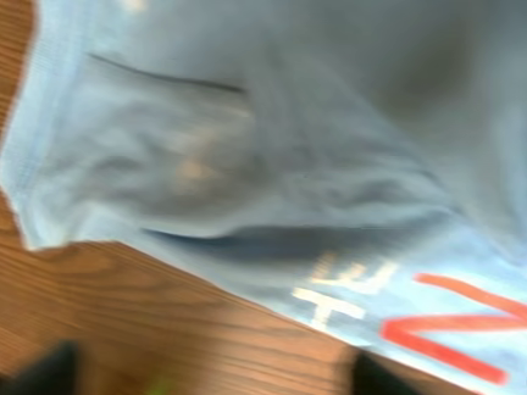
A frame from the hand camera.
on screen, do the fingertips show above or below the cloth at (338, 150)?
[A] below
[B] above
A
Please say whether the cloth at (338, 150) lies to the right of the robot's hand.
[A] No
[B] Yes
B
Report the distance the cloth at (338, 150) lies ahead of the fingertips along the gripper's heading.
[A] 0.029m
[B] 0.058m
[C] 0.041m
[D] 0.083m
D
